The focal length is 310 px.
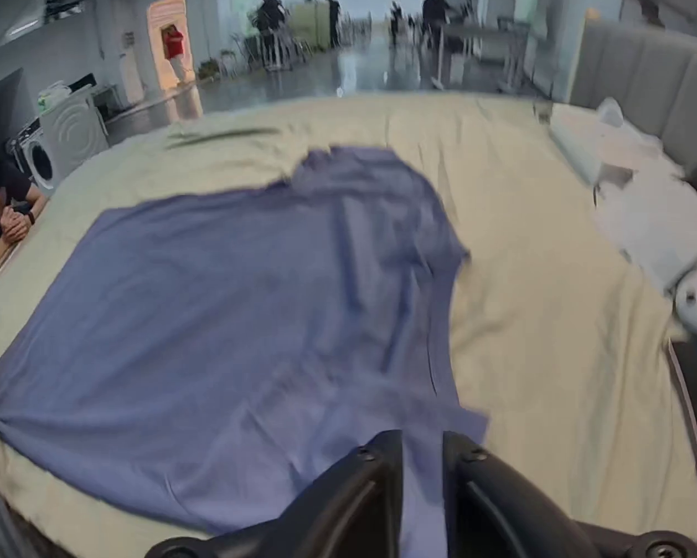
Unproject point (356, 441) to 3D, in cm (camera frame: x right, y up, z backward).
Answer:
(0.2, -11.8, -21.0)

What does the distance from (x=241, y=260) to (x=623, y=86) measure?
3.049ft

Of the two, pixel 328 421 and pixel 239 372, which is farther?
pixel 239 372

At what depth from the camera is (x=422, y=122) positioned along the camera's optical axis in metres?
0.64

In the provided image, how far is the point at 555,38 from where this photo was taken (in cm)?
225.4

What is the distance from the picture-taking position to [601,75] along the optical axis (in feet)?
1.85

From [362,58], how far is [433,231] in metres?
5.42

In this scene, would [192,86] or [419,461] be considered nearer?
[419,461]

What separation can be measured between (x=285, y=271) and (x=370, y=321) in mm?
118

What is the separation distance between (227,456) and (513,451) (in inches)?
8.57

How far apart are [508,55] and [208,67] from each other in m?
5.68

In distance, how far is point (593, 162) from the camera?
1.335 feet

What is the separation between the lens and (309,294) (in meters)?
0.32

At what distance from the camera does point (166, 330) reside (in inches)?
12.24

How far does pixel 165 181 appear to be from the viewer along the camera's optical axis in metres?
0.59

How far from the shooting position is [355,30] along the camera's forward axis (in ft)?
16.93

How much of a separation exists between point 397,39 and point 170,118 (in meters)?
4.38

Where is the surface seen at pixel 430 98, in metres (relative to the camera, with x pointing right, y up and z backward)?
(0.210, 0.525, -0.800)

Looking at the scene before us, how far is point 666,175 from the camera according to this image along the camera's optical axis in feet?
0.92

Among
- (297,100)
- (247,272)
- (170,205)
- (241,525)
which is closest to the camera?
(241,525)

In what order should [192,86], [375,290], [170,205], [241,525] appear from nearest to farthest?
[241,525]
[375,290]
[170,205]
[192,86]

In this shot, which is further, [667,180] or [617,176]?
[617,176]

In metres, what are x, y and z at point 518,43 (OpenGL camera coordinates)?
(1.613, 2.579, -2.415)
